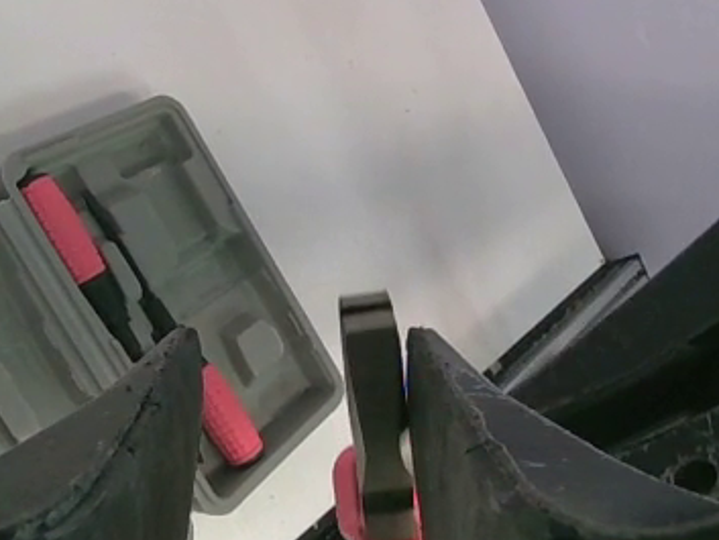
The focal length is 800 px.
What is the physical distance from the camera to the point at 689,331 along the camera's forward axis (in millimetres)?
190

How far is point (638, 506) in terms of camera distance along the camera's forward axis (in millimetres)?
70

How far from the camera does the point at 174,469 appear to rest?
0.379ft

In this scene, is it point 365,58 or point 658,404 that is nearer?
point 658,404

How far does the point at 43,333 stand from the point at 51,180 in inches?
2.89

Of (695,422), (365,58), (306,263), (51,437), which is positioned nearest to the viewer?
(51,437)

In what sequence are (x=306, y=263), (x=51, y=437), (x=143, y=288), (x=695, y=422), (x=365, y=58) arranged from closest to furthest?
(x=51, y=437), (x=695, y=422), (x=143, y=288), (x=306, y=263), (x=365, y=58)

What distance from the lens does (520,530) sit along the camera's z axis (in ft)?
0.226

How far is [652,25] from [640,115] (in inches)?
3.36

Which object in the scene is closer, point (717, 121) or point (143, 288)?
point (143, 288)

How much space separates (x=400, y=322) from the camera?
554 mm

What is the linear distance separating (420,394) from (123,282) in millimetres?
291

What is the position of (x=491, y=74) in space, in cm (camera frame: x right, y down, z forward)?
(12.4, -18.4, 75.0)

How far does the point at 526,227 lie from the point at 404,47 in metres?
0.191

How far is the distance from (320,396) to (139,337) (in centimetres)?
11.5

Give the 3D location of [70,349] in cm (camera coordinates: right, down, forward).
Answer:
(-13.3, 3.6, 35.7)

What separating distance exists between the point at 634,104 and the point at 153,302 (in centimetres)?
56.7

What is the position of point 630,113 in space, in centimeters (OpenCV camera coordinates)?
(26.6, -15.5, 79.1)

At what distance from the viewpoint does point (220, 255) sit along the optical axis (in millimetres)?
442

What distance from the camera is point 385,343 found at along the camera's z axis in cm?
14.1

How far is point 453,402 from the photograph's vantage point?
10.6cm

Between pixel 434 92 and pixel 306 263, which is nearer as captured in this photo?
pixel 306 263

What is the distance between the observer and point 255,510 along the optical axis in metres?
0.427
